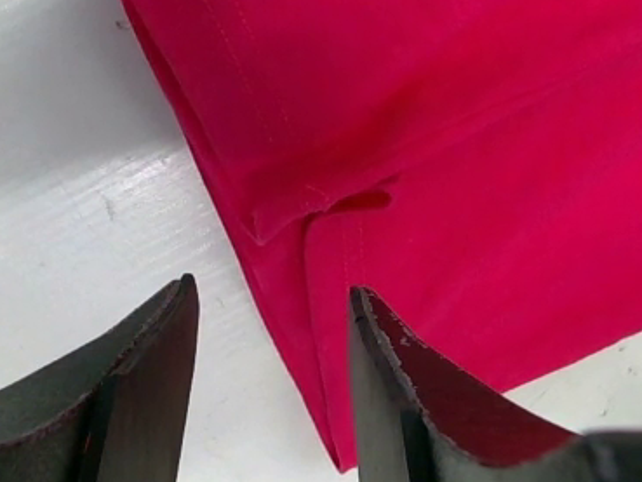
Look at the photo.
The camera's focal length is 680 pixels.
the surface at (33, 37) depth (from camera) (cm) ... 16.8
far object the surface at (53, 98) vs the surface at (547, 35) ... surface at (547, 35)
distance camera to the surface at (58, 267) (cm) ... 20.0
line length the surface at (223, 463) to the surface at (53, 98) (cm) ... 15.2
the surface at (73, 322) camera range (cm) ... 21.0
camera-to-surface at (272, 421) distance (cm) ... 25.7
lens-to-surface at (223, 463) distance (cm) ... 26.0
